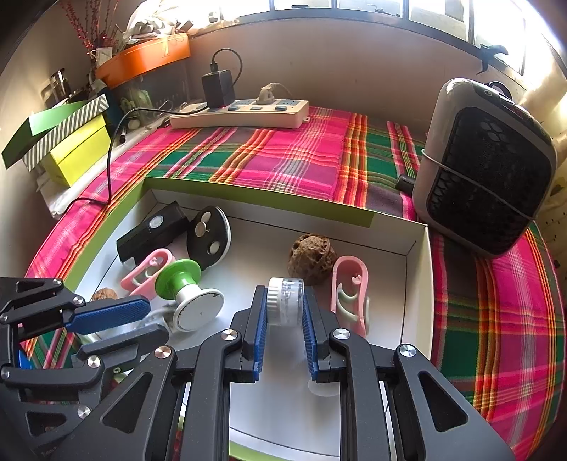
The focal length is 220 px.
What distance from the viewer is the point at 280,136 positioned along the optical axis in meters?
0.273

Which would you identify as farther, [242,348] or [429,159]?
[429,159]

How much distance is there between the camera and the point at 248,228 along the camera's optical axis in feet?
0.550

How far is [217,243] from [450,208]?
0.174 metres

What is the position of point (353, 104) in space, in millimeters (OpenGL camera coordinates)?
(146, 273, -368)

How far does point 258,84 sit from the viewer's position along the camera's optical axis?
1.349 ft

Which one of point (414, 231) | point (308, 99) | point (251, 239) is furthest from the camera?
point (308, 99)

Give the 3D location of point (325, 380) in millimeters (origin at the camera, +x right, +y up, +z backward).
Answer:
(16, -52, -66)

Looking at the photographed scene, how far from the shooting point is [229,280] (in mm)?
142

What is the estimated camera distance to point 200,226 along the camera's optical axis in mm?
149

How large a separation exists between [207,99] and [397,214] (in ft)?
1.125

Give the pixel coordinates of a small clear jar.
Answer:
(285, 301)

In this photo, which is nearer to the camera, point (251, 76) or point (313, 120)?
point (313, 120)

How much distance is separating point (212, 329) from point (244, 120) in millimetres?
297

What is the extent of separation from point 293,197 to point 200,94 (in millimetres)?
541

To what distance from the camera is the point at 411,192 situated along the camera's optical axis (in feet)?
0.615

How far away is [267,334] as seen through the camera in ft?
0.391

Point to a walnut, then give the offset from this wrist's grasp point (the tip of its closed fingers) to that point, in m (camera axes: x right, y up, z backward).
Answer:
(312, 259), offset (0.016, 0.025, 0.009)

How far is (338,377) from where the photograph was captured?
0.219 ft
